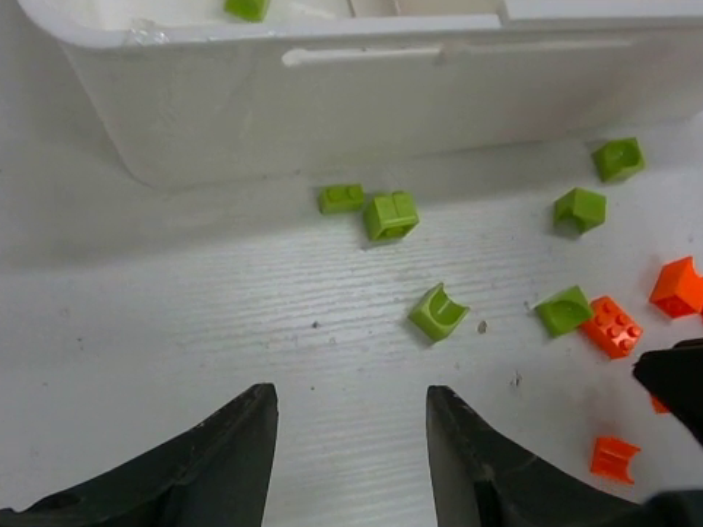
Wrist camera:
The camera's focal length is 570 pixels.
If the arm is centered on the green lego seen at (438,316) and needs to be centered on the green brick seen at (568,311), does it move right or left in the camera view?
=> Right.
Pushed sideways the long way to the frame's border, which border does the green brick seen at (568,311) hit, left or right?
=> Left.
